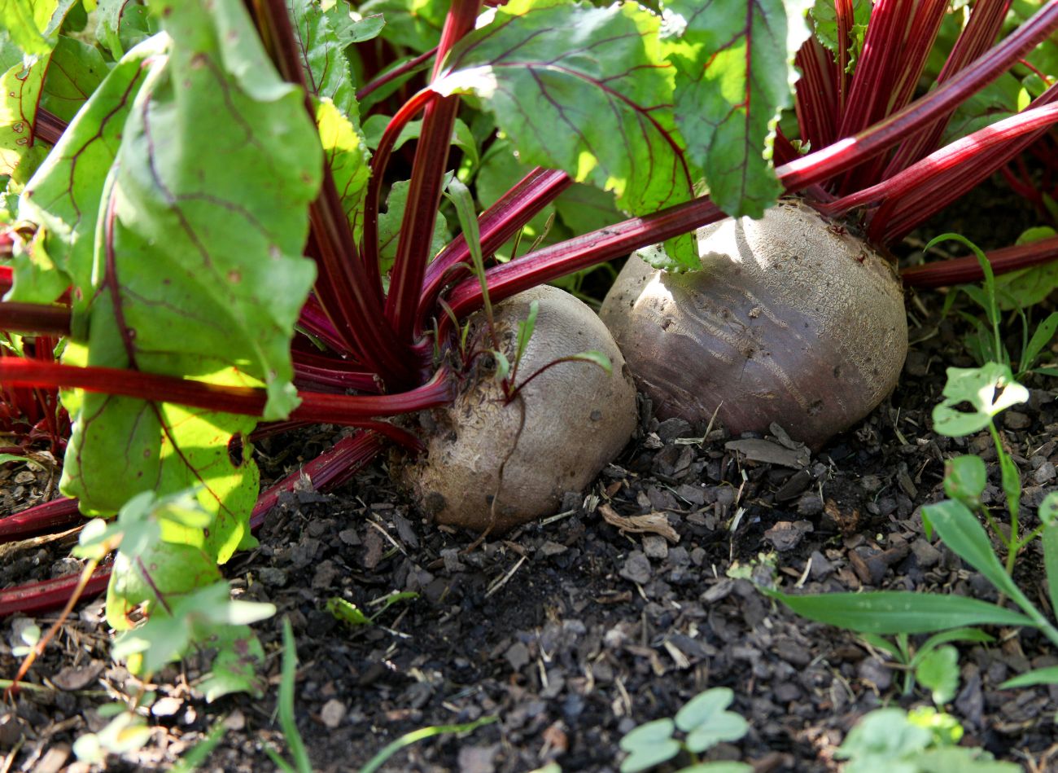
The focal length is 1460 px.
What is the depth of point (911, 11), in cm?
49.4
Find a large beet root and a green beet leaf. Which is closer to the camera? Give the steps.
Large beet root: at (765, 327), depth ≈ 48.0 cm
Green beet leaf: at (77, 186), depth ≈ 40.0 cm
Depths: 40.0 < 48.0
Closer to the camera: green beet leaf
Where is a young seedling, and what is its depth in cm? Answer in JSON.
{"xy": [929, 660], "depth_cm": 37.8}
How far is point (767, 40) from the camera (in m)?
0.40
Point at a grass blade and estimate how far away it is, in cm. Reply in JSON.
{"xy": [898, 610], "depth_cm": 39.4}
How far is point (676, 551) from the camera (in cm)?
44.2
